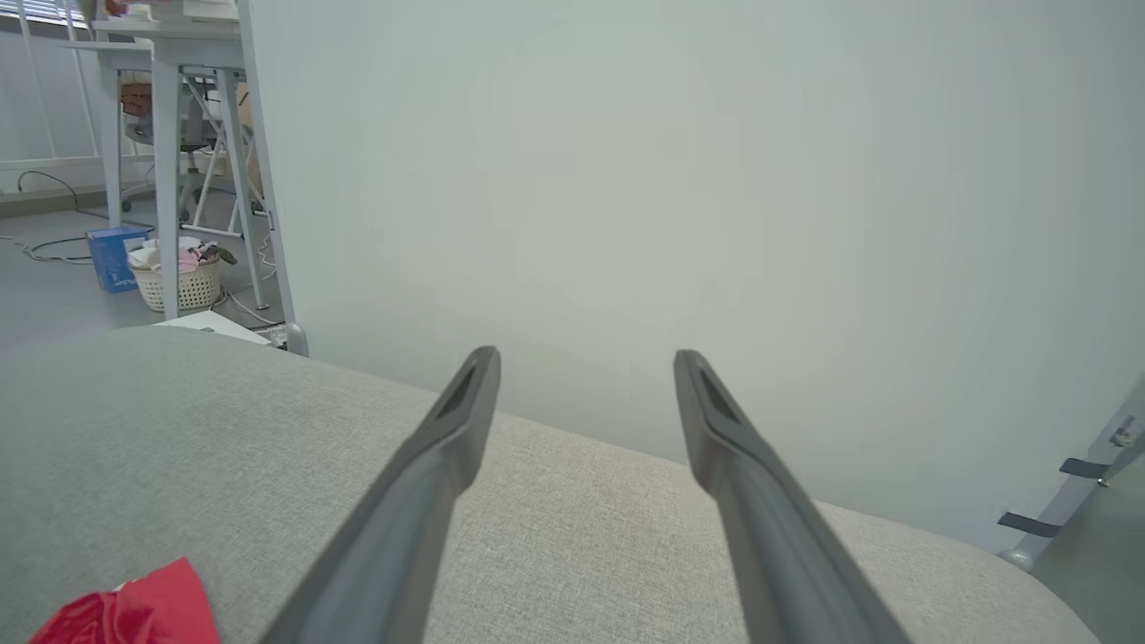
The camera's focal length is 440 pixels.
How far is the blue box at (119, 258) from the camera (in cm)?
152.6
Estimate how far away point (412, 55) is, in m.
0.560
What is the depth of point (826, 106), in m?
0.422
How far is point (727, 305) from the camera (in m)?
0.526
